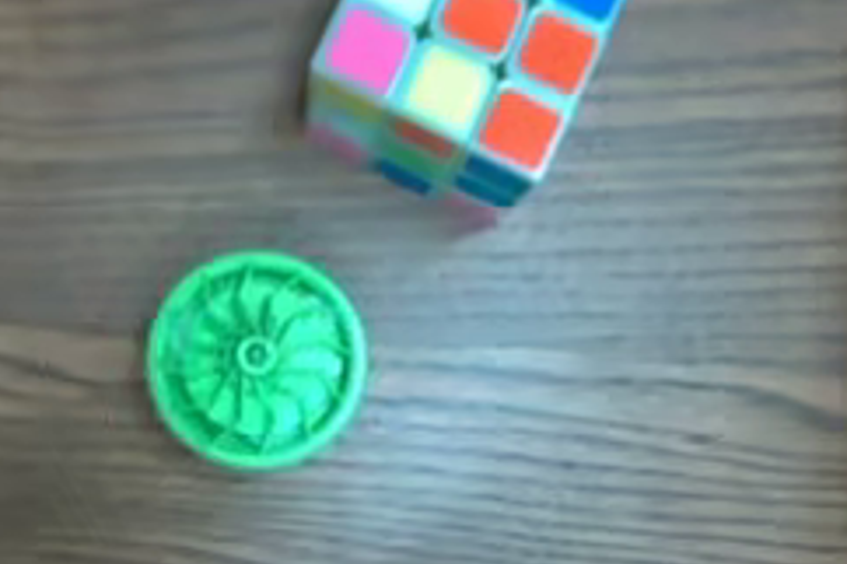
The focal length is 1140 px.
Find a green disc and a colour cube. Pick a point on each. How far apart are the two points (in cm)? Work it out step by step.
Green disc: pixel (257, 355), depth: about 26.6 cm
Colour cube: pixel (474, 15), depth: about 24.5 cm
Difference across the image: about 8.9 cm
Depth difference = 26.6 - 24.5 = 2.1 cm
Distance = sqrt(difference across the image^2 + depth difference^2) = sqrt(8.9^2 + 2.1^2) = 9.1 cm
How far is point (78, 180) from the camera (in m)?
0.282
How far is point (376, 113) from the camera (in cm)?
24.8
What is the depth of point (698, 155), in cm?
31.5
